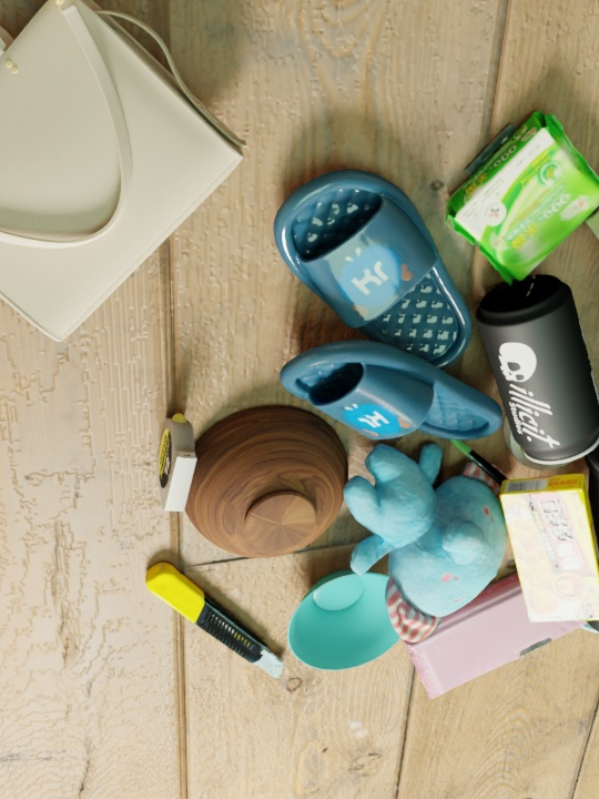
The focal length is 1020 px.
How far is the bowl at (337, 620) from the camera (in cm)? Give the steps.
Opposite edges: (287, 637), (399, 638)
Real span across the view ≈ 10.7 cm
Span in pixels = sqrt((399 - 287)^2 + (638 - 637)^2) = 112 px
Distance from the camera = focal length * real span / span in pixels = 1020 * 10.7 / 112 = 97.4 cm
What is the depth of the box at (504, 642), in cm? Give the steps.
Opposite edges: (427, 697), (581, 622)
Real span across the view ≈ 17.9 cm
Span in pixels = sqrt((581 - 427)^2 + (697 - 622)^2) = 171 px
Distance from the camera = focal length * real span / span in pixels = 1020 * 17.9 / 171 = 106.8 cm
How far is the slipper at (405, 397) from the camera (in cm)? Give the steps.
Opposite edges: (308, 351), (484, 438)
Real span across the view ≈ 16.1 cm
Span in pixels = sqrt((484 - 308)^2 + (438 - 351)^2) = 196 px
Distance from the camera = focal length * real span / span in pixels = 1020 * 16.1 / 196 = 83.8 cm
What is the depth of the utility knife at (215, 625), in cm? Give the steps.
Opposite edges: (148, 567), (282, 672)
Real span across the view ≈ 15.9 cm
Span in pixels = sqrt((282 - 148)^2 + (672 - 567)^2) = 170 px
Distance from the camera = focal length * real span / span in pixels = 1020 * 15.9 / 170 = 95.4 cm
